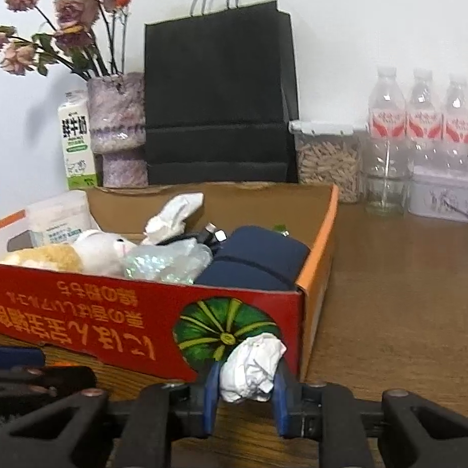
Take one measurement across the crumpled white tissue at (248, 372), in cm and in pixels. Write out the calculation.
Real size ≈ 2.7 cm
Endpoints: (238, 402), (262, 333)
Apparent size = √((262 - 238)² + (402 - 333)²) = 73 px
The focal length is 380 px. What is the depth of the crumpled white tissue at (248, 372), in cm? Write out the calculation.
Depth = focal length × real size / apparent size = 380 × 2.7 / 73 = 14.1 cm
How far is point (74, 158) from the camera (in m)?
0.696
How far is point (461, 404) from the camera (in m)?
0.184
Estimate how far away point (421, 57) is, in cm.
50.6
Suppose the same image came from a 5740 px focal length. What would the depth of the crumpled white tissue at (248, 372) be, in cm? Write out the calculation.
Depth = focal length × real size / apparent size = 5740 × 2.7 / 73 = 212.3 cm
